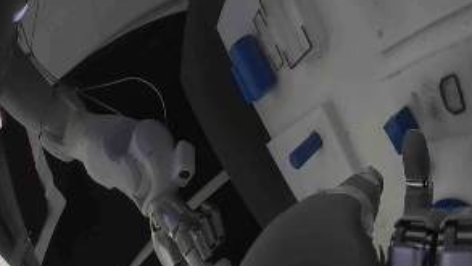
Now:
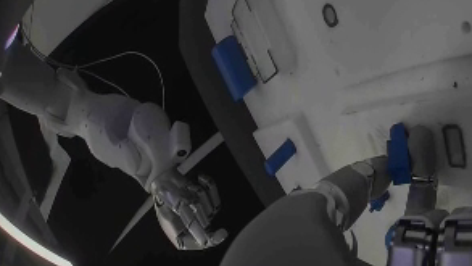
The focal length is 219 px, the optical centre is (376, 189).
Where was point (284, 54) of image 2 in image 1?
[317, 32]
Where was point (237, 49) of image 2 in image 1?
[256, 48]
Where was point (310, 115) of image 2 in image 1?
[339, 99]
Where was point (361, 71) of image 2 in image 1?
[408, 25]
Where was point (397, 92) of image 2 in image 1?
[442, 43]
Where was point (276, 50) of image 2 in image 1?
[309, 28]
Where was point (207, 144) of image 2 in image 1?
[205, 190]
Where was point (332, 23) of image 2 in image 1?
out of view
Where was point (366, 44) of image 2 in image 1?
out of view
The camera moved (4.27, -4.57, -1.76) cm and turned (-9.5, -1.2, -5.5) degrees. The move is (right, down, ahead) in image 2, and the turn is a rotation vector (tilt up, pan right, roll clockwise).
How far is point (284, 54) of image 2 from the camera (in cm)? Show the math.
Match in image 1: (317, 32)
Lens distortion: too large to triangulate
Depth ≈ 16.4 cm
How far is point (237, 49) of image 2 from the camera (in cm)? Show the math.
Match in image 1: (256, 48)
Lens distortion: too large to triangulate
Depth ≈ 20.3 cm
